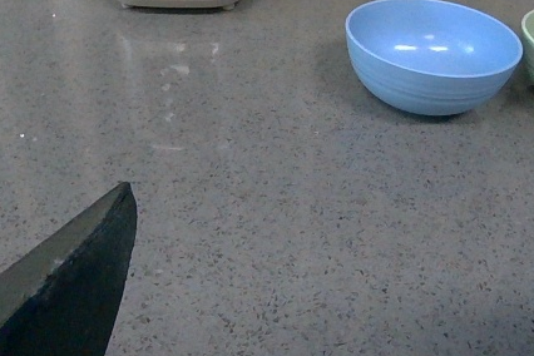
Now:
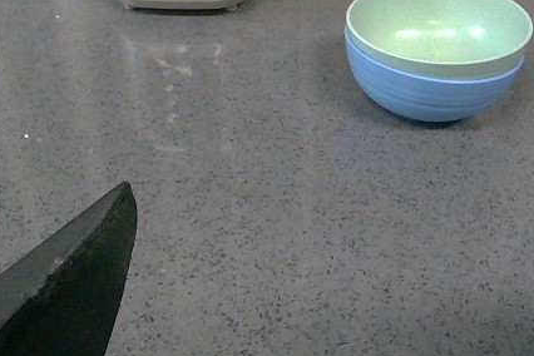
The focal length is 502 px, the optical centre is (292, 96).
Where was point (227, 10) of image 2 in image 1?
[224, 9]
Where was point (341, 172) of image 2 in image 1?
[339, 171]
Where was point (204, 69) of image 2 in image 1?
[202, 68]
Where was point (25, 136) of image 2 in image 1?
[21, 135]
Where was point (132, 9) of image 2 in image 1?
[128, 7]
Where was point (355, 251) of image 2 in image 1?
[353, 251]
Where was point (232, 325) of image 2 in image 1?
[229, 326]
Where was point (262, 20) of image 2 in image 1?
[260, 19]
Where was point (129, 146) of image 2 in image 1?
[126, 145]
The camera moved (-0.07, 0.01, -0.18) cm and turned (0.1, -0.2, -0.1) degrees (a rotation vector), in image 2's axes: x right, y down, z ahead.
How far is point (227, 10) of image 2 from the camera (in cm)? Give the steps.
Match in image 1: (224, 9)
Lens distortion: small
Corrected for the turn = (224, 9) rotated by (-0.1, 0.2, 0.1) degrees = (226, 10)
Parallax in x = 226 − 227 = -1 px, too small to triangulate
Estimated depth ≈ 54.2 cm
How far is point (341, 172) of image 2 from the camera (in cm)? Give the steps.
Match in image 1: (339, 171)
Lens distortion: small
Corrected for the turn = (339, 171) rotated by (-0.1, 0.2, 0.1) degrees = (341, 172)
Parallax in x = 341 − 341 = 0 px, too small to triangulate
Estimated depth ≈ 32.9 cm
